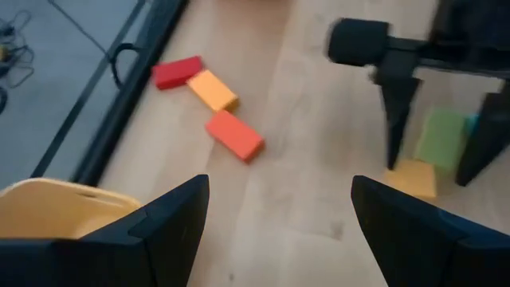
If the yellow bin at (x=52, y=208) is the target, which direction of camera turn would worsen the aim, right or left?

right

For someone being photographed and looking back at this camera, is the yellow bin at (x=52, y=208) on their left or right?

right

